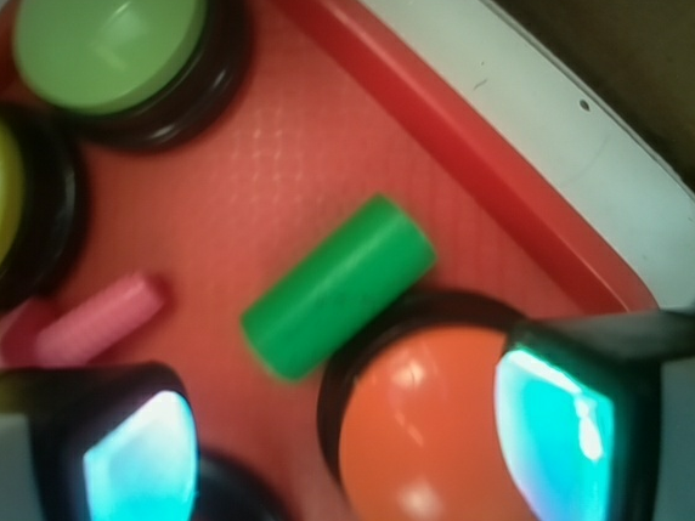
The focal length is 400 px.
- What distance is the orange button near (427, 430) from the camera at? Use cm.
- 11 cm
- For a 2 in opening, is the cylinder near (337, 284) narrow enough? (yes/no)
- yes
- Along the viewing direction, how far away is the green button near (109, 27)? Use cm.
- 12 cm
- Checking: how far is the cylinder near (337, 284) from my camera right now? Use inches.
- 5 in
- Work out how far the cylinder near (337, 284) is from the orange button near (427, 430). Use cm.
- 5 cm
